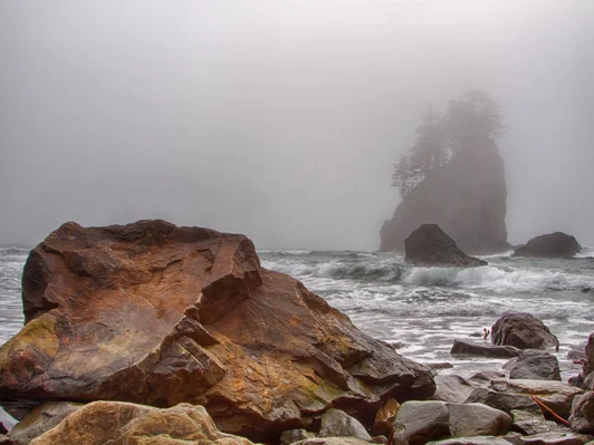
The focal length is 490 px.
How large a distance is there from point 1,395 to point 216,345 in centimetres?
128

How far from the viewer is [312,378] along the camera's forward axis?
342 centimetres

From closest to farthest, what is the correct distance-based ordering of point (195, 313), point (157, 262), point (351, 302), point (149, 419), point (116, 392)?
point (149, 419), point (116, 392), point (195, 313), point (157, 262), point (351, 302)

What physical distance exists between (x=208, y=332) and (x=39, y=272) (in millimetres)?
1534

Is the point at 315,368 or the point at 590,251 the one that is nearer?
the point at 315,368

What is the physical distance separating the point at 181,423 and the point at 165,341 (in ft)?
4.77

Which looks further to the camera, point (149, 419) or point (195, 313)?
point (195, 313)

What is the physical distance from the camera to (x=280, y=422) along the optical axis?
2.99 metres

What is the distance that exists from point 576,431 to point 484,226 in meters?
47.4

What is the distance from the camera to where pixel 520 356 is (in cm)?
517

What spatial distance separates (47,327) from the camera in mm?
3218

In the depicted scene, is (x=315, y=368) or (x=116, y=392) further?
(x=315, y=368)

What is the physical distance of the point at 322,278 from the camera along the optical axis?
2133cm

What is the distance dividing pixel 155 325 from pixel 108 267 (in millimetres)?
1014

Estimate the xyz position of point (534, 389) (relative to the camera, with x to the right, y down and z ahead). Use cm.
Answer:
(178, 126, 371)

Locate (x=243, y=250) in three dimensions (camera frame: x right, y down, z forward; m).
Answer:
(-0.46, 0.24, 4.28)

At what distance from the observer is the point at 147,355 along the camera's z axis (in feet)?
9.32

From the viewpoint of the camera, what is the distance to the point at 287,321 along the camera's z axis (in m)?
3.86

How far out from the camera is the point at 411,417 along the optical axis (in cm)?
297

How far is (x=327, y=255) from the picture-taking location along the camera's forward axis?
39280 millimetres

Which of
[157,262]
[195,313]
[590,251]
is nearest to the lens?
[195,313]

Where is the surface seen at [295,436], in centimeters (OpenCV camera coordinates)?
(-1, 129, 296)

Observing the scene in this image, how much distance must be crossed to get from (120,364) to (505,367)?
13.8ft
